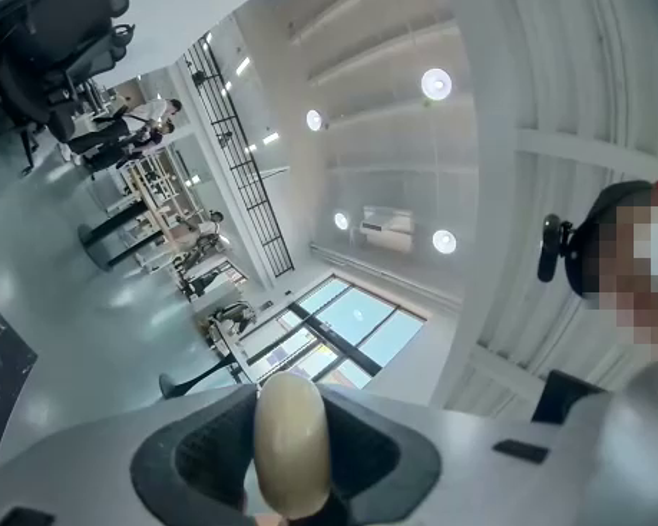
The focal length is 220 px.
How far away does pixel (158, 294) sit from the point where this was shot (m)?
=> Depth: 2.91 metres.
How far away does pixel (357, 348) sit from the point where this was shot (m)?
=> Depth: 4.91 metres.
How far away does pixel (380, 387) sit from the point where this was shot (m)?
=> Depth: 3.73 metres.
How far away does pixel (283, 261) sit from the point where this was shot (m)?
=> Depth: 7.16 metres.
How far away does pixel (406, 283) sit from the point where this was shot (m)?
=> Depth: 5.77 metres.
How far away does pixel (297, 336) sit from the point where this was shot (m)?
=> Depth: 5.58 metres.
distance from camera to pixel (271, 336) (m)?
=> I'd say 5.61 metres.
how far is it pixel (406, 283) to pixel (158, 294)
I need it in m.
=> roughly 5.69 metres
